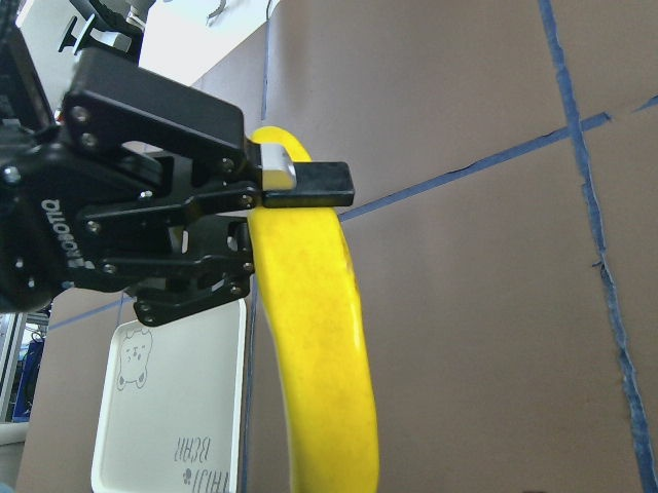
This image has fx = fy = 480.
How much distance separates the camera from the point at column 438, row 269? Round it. It's about 0.43 meters away.
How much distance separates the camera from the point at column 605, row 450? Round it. It's about 0.30 meters away.
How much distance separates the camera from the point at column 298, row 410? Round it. It's about 0.18 meters away.
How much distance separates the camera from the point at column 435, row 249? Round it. It's about 0.44 meters away.
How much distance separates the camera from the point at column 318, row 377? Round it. It's about 0.18 meters away.
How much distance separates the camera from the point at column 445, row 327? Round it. It's about 0.41 meters away.
